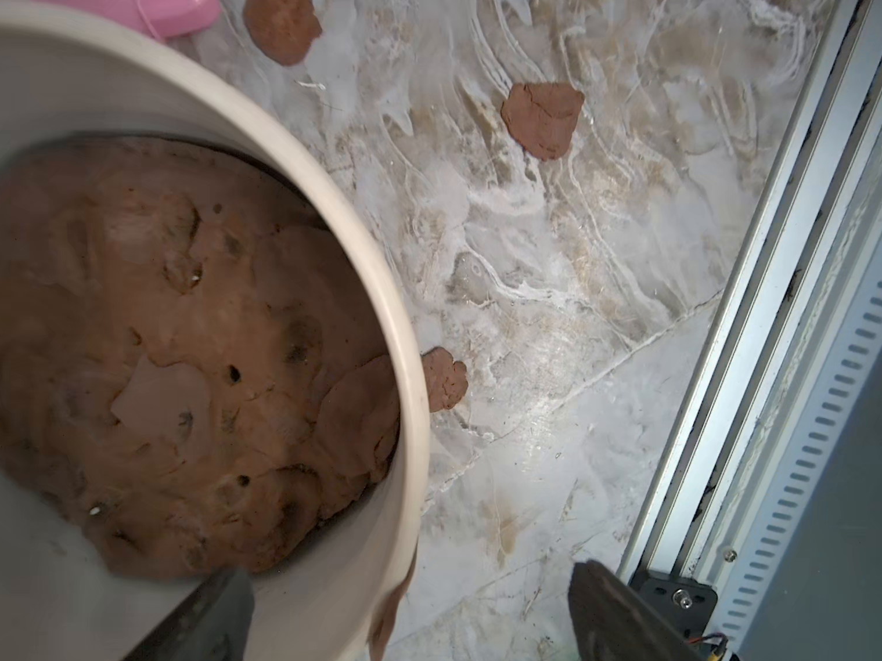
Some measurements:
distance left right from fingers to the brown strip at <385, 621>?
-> Left 8 millimetres.
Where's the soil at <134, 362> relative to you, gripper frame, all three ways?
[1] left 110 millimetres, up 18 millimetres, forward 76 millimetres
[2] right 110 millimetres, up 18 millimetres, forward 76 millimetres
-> 1
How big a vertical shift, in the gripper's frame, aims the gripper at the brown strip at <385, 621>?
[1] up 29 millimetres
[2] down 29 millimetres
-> 2
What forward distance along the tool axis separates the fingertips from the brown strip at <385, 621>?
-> 9 millimetres.
